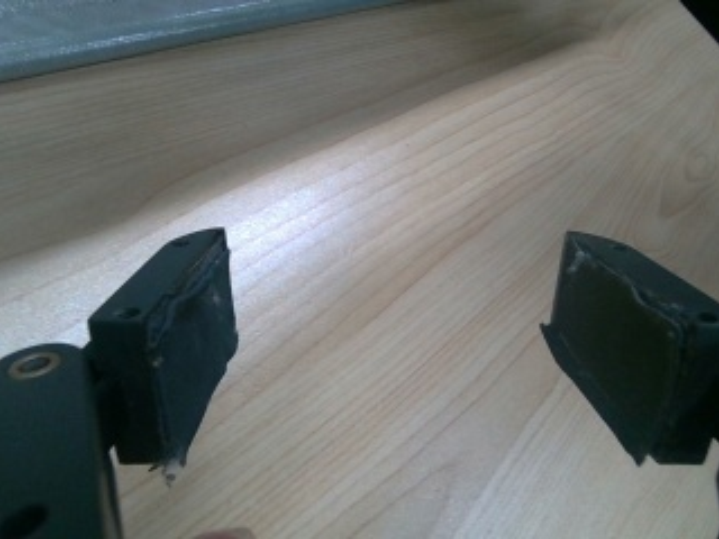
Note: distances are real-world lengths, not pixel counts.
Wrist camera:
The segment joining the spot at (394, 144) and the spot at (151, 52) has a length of 3.9 in.
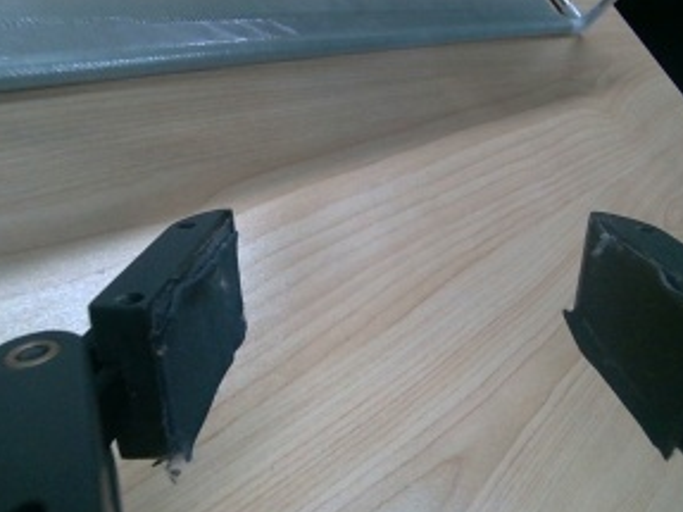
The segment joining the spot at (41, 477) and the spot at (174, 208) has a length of 5.2 in.
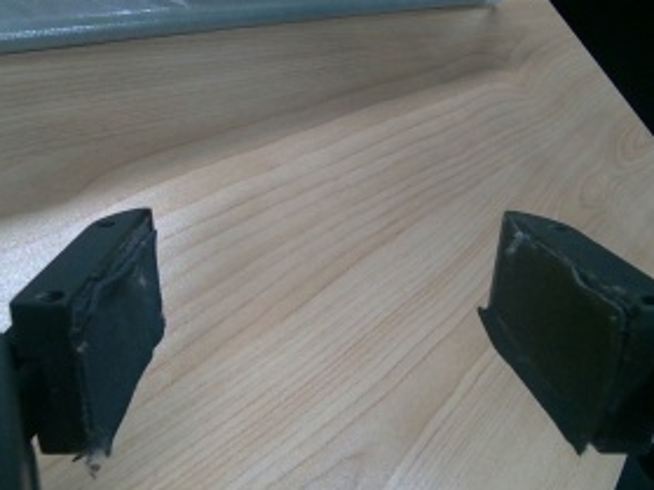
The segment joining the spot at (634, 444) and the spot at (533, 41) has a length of 17.8 in.
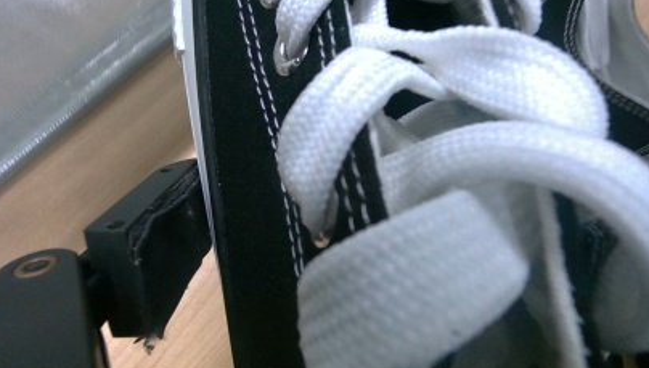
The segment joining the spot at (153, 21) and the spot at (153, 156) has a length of 3.5 in.
